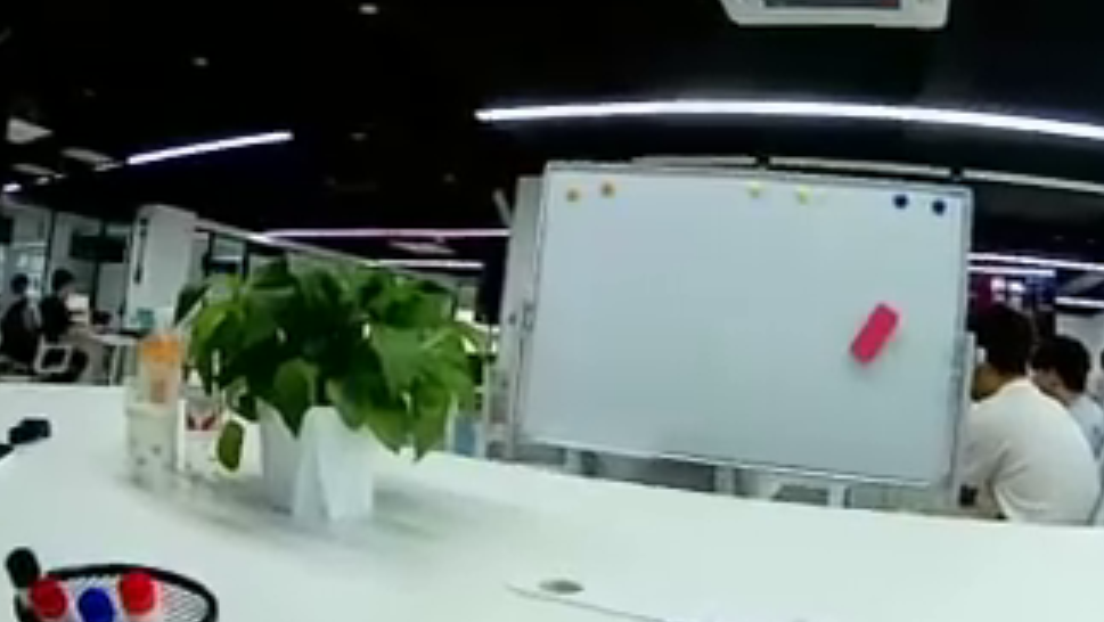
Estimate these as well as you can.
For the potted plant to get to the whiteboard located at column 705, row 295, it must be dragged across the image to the right.
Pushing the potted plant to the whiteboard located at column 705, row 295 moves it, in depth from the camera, farther
